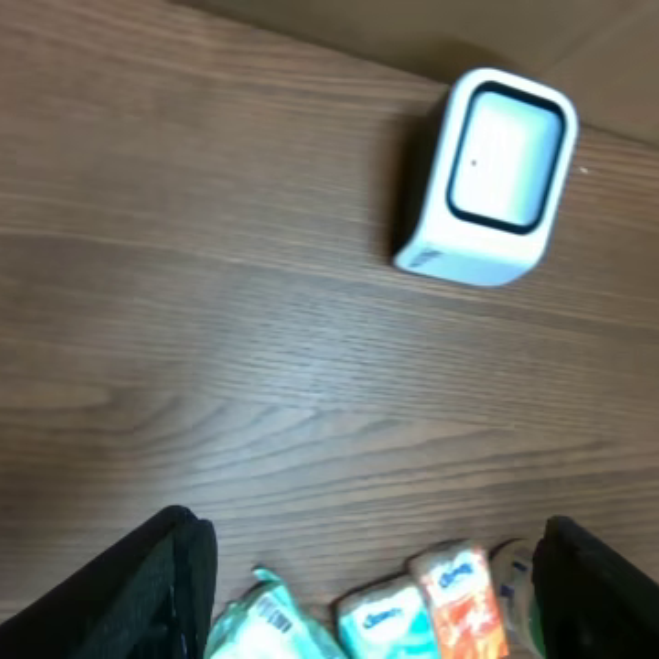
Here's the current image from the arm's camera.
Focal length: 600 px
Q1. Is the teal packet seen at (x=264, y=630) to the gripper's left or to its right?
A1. Should be left.

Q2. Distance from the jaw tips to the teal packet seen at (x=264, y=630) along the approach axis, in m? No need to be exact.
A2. 0.17 m ahead.

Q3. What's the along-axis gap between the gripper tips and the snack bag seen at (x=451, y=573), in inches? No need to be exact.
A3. Around 8 in forward.

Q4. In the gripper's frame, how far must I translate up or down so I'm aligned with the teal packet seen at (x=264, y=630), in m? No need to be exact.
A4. Move 0.24 m down.

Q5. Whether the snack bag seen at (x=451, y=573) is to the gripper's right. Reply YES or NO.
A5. YES

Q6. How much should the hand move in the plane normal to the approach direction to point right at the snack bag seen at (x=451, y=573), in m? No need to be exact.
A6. Go 0.05 m right and 0.24 m down.

